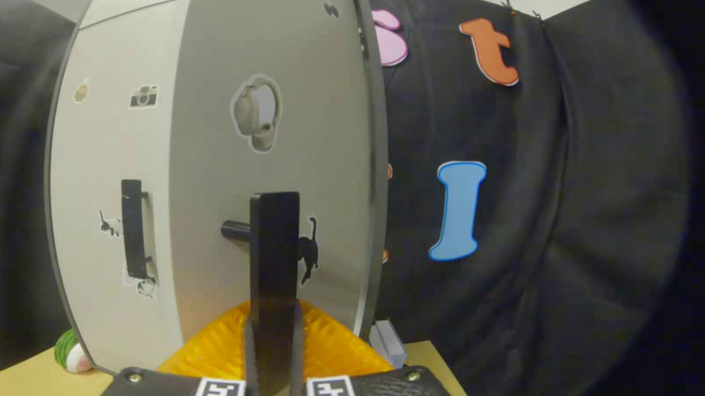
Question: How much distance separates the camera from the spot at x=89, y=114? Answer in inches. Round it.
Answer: Approximately 10in.

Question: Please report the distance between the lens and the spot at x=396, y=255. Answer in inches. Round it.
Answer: Approximately 30in.

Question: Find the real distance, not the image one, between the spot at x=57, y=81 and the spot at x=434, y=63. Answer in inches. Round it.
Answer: Approximately 35in.

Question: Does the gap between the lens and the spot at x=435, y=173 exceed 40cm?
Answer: Yes.

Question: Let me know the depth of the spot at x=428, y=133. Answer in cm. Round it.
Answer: Approximately 71cm.

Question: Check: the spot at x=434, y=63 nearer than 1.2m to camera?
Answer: Yes.

